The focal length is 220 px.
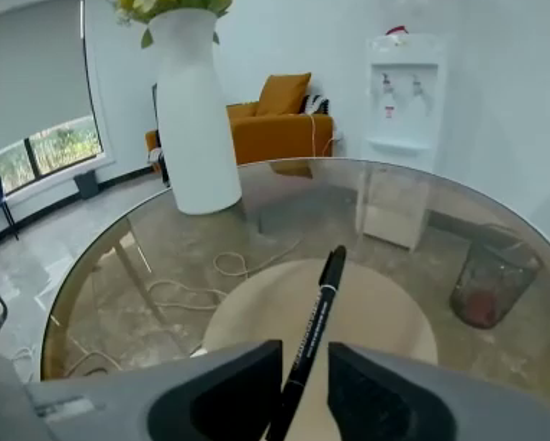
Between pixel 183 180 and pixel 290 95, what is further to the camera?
pixel 290 95

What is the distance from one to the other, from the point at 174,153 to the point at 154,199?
145mm

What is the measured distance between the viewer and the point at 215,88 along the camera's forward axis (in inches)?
9.29

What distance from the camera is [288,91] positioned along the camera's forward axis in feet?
4.00

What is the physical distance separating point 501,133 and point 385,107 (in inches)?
21.36

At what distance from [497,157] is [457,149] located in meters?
0.19

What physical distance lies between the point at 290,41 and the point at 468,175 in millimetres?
1345

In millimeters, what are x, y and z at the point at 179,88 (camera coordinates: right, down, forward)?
(-109, -144, 217)

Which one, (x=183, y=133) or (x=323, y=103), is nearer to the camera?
(x=183, y=133)

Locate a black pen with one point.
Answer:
(310, 348)

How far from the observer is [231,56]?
5.559 feet

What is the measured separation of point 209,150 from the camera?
253mm

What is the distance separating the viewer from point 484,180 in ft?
2.33

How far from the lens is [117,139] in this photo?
2496 millimetres

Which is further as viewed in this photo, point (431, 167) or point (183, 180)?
point (431, 167)

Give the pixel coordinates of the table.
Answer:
(134,280)

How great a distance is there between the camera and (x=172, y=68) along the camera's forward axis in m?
0.21

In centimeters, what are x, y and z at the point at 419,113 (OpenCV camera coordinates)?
(50.0, -39.3, 62.7)

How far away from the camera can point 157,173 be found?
280.2 cm
